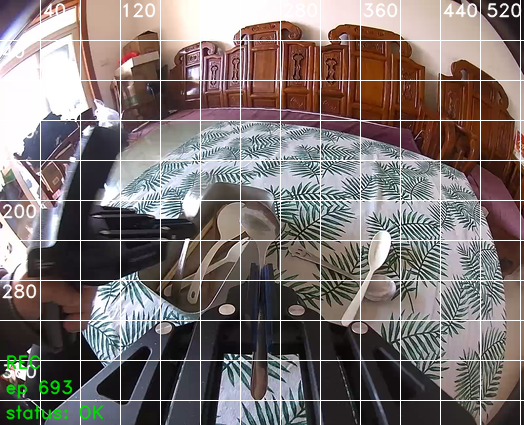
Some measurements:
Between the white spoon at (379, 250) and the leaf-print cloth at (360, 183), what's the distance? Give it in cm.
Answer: Approximately 18.5cm
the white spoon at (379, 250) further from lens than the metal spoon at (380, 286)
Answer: Yep
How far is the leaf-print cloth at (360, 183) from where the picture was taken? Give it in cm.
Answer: Approximately 38.9cm
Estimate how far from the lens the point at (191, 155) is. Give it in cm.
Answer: Approximately 56.0cm
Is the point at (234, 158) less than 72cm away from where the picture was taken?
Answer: Yep
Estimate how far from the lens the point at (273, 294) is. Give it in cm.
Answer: Approximately 9.3cm
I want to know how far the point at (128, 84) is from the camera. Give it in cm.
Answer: Approximately 128.6cm
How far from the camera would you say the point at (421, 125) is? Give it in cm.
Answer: Approximately 75.6cm
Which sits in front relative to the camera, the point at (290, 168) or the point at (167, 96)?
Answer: The point at (290, 168)
